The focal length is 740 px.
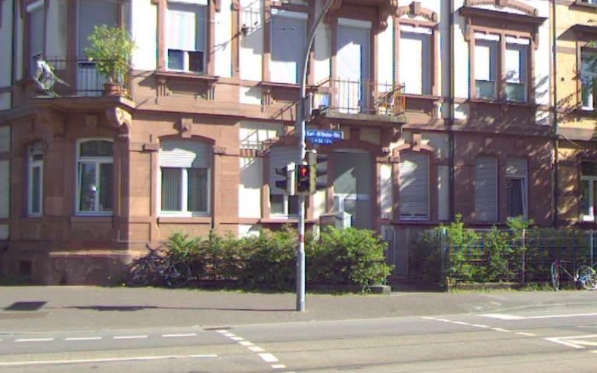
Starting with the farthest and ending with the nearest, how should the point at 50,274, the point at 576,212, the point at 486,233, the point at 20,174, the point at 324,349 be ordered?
1. the point at 576,212
2. the point at 20,174
3. the point at 50,274
4. the point at 486,233
5. the point at 324,349

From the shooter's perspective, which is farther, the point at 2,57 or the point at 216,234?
the point at 2,57

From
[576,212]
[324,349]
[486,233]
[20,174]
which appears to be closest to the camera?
[324,349]

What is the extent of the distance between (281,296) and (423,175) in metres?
8.03

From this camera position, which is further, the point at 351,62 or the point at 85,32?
the point at 351,62

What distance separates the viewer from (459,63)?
23.3 metres

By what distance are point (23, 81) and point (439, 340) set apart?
1614 centimetres

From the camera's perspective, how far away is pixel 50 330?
1290 cm

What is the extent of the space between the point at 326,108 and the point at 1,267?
33.7 feet

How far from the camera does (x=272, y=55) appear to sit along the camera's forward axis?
858 inches

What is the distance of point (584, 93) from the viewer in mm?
25080

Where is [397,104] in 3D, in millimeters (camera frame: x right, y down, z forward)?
(3000, -2366, 22289)

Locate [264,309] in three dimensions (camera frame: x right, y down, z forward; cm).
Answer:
(-65, 236, 1493)

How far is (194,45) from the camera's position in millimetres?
21086

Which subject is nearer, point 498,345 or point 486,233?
point 498,345

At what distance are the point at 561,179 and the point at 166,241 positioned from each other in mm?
13129

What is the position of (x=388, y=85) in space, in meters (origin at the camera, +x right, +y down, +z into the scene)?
(2.78, -2.97, 22.67)

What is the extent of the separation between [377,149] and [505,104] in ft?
15.6

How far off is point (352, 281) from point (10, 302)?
7477 mm

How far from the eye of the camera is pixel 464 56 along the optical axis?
2333cm

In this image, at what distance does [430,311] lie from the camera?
14.7 meters

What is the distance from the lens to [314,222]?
71.5 ft

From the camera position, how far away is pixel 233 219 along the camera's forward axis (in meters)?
20.9
